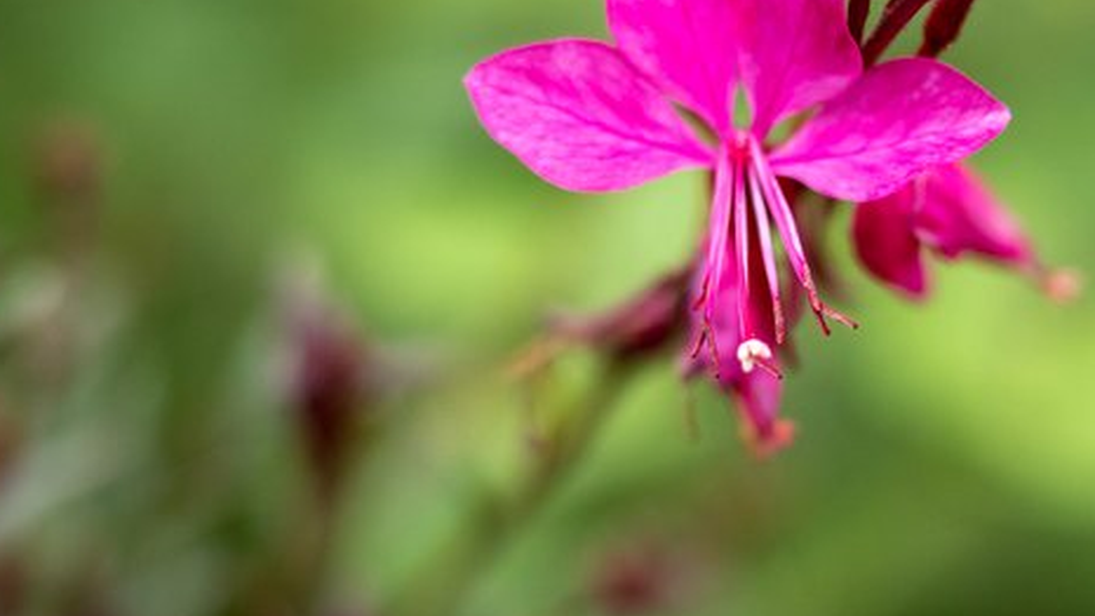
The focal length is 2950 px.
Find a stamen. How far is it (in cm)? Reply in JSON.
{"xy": [793, 243], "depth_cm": 18.9}
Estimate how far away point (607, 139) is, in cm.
18.9
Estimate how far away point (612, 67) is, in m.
0.188
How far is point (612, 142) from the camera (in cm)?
18.9
